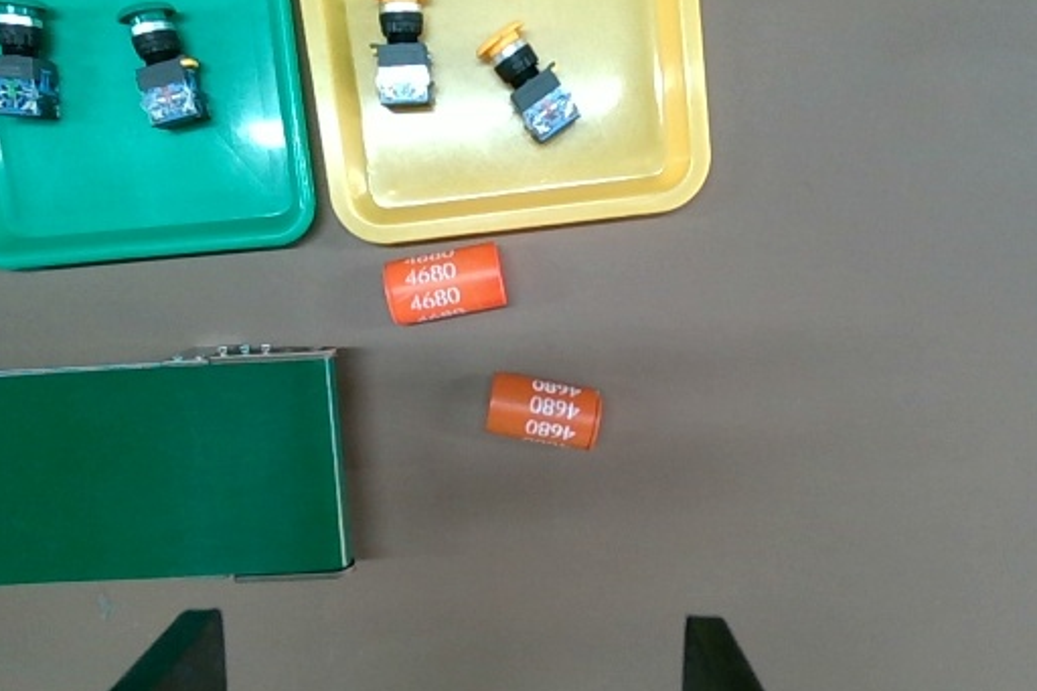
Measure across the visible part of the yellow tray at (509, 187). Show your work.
Real span ≈ 26.8 cm
Opposite edges: (311, 55), (702, 20)
Apparent span = √((702 − 311)² + (55 − 20)²) = 393 px
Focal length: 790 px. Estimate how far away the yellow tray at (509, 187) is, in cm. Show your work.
Depth = focal length × real span ÷ apparent span = 790 × 26.8 ÷ 393 = 53.9 cm
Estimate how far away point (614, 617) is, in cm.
62.2
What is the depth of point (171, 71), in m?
0.527
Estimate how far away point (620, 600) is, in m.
0.620
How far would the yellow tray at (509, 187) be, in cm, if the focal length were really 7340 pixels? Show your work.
Depth = focal length × real span ÷ apparent span = 7340 × 26.8 ÷ 393 = 500.5 cm
